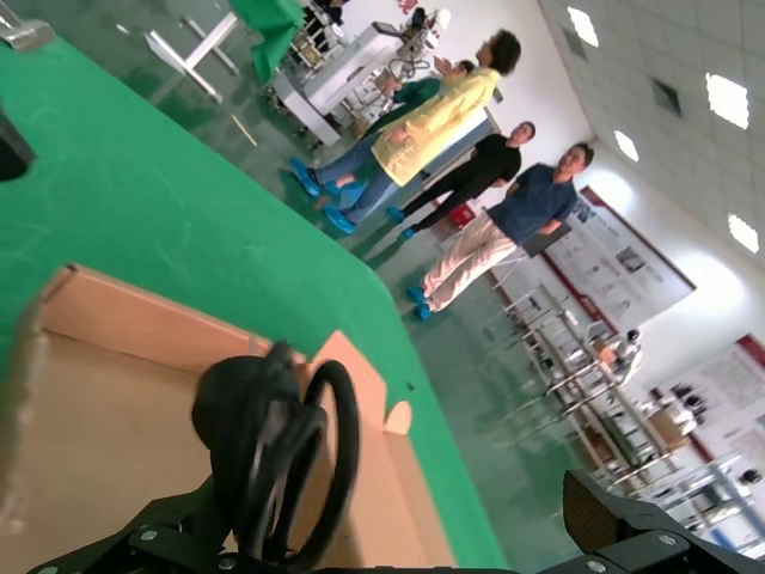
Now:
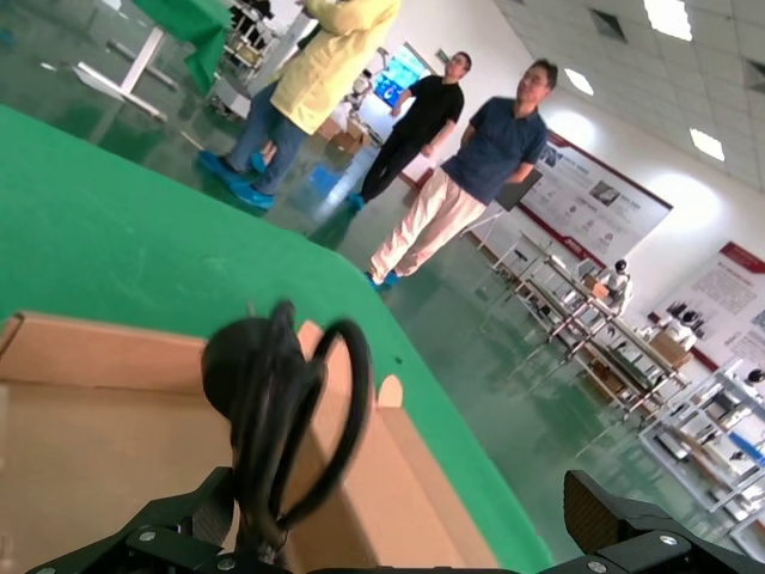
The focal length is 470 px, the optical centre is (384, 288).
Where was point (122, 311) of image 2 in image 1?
[160, 282]
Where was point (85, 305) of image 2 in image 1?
[127, 268]
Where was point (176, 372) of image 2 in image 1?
[205, 355]
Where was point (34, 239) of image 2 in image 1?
[91, 193]
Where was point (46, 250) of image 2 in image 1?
[100, 206]
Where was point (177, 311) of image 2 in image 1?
[211, 292]
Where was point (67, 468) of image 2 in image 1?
[84, 431]
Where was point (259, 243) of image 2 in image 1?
[298, 241]
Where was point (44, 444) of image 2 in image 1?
[67, 402]
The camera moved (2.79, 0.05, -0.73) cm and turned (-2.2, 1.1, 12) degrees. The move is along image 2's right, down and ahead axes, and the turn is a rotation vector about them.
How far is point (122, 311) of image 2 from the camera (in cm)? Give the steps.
Match in image 1: (160, 282)
Lens distortion: small
Without the rotation = (160, 282) rotated by (2.2, -1.1, -12) degrees = (151, 312)
Parallax in x = 151 - 122 = 29 px
Pixels from centre = 151 - 384 = -233 px
Depth = (focal length * move right - pixels from centre * move ahead) / parallax = (470 * 2.79 - (-233) * (-0.73)) / 29 = (1311.3 - 170.09) / 29 = 1141.21 / 29 = 39.4 cm
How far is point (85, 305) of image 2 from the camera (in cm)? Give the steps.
Match in image 1: (127, 268)
Lens distortion: small
Without the rotation = (127, 268) rotated by (2.2, -1.1, -12) degrees = (115, 305)
Parallax in x = 115 - 85 = 30 px
Pixels from centre = 115 - 384 = -269 px
Depth = (focal length * move right - pixels from centre * move ahead) / parallax = (470 * 2.79 - (-269) * (-0.73)) / 30 = (1311.3 - 196.37) / 30 = 1114.93 / 30 = 37.2 cm
